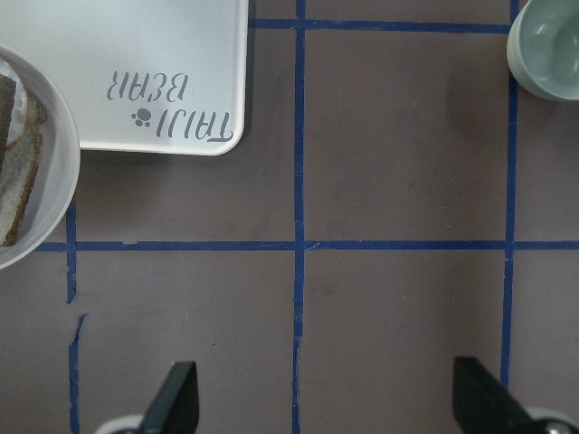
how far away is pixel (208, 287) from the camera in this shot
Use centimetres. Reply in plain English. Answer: The estimated depth of pixel (208, 287) from the camera is 46.0 cm.
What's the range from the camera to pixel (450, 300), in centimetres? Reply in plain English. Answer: Pixel (450, 300) appears at a camera distance of 47.5 cm.
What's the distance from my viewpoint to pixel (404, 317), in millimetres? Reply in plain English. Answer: In camera coordinates, pixel (404, 317) has a depth of 473 mm.
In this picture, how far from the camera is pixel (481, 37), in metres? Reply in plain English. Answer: The range from the camera to pixel (481, 37) is 0.461 m.
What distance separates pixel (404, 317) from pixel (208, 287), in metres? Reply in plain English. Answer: The distance from pixel (404, 317) to pixel (208, 287) is 0.221 m.
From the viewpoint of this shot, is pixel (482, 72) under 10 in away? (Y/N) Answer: N
